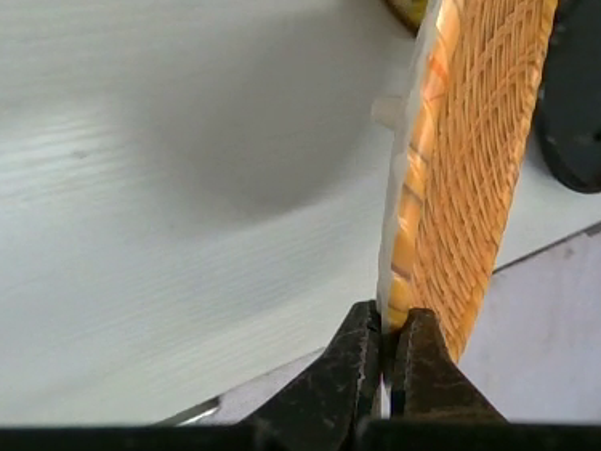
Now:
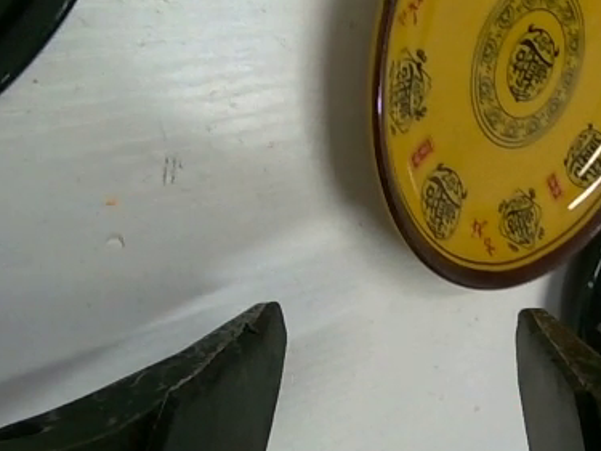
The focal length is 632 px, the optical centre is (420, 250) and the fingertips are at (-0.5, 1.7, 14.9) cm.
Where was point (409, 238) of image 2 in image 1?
[391, 6]
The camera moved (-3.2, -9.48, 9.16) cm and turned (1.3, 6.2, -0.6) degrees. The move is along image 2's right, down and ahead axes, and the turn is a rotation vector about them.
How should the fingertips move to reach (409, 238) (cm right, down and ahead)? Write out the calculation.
Match in image 1: (391, 6)
Lens distortion: small
Without the rotation = (391, 6) rotated by (-1.3, -6.2, 0.6) degrees = (325, 19)
Parallax in y = 19 - 238 = -219 px
Pixels from centre = 19 - 250 = -231 px
Depth = (focal length × move down - pixels from centre × move ahead) / parallax = (632 × (-9.48) - (-231) × 9.16) / (-219) = (-5991.36 - (-2115.96)) / (-219) = -3875.4 / (-219) = 17.7 cm
Right of the camera = (x - centre x) × depth / focal length = (409 - 420) × 17.7 / 632 = -0.3 cm
Down from the camera = (y - centre y) × depth / focal length = (238 - 250) × 17.7 / 632 = -0.3 cm
From the fingertips = (right, down, depth) - fingertips = (-0.3, -0.3, 17.7) - (-0.5, 1.7, 14.9) = (0.2, -2.0, 2.8) cm
Between the fingers? no
